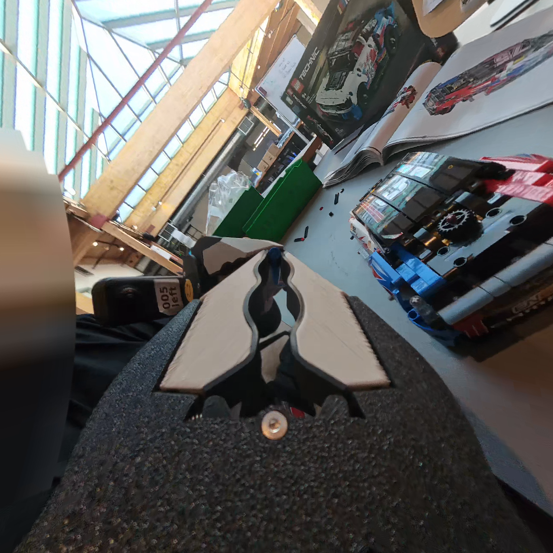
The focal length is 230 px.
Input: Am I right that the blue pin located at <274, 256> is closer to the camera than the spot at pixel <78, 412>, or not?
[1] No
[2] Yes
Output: 2
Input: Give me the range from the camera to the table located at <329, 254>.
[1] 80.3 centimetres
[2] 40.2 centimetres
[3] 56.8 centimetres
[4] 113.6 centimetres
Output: 2
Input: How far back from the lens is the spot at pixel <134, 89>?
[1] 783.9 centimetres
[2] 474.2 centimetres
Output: 2
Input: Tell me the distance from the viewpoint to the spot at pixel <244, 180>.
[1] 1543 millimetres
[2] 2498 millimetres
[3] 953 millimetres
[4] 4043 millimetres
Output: 3
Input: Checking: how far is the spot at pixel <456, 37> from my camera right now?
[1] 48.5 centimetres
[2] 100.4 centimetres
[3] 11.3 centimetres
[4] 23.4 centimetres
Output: 1
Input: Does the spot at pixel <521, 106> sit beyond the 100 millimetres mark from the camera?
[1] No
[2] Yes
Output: 2
